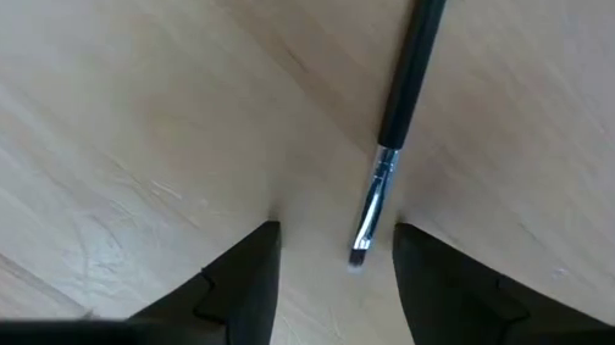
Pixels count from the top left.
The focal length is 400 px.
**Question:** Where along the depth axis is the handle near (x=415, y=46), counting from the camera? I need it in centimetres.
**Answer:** 8.4cm.

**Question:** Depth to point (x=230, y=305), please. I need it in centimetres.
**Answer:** 6.2cm.

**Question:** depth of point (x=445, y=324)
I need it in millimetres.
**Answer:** 76mm.

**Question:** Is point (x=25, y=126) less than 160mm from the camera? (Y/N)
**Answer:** Y.

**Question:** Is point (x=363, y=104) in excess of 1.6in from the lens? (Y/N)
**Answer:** Y.

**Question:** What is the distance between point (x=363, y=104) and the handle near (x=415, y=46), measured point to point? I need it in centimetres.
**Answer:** 1.7cm.

